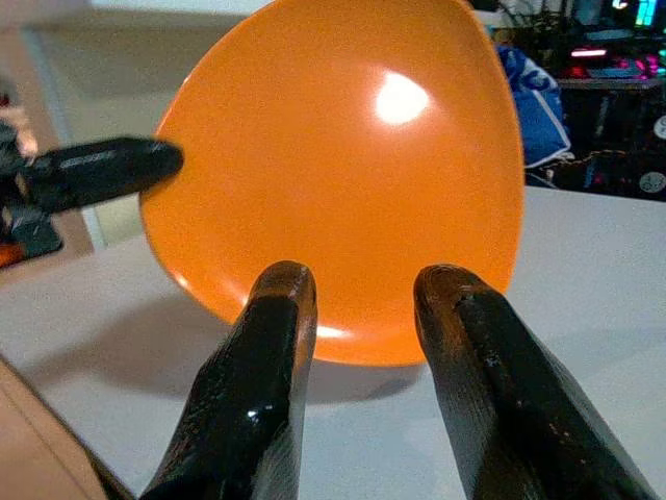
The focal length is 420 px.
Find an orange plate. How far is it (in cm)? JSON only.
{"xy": [346, 129], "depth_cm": 27.0}
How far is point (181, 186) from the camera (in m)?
0.232
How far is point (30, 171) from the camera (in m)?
0.188
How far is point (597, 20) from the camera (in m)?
0.997
